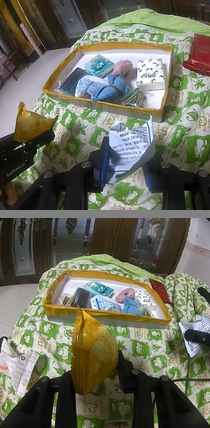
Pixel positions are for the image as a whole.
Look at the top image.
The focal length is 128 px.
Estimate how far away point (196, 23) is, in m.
0.314
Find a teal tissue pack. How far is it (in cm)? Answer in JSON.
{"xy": [99, 66], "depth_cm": 30.6}
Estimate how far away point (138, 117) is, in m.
0.214
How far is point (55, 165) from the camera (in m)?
0.202
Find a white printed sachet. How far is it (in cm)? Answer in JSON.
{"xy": [88, 86], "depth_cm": 25.0}
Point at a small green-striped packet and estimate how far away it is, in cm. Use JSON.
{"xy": [132, 99], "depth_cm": 22.3}
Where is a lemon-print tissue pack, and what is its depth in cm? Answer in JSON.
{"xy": [151, 74], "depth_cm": 23.5}
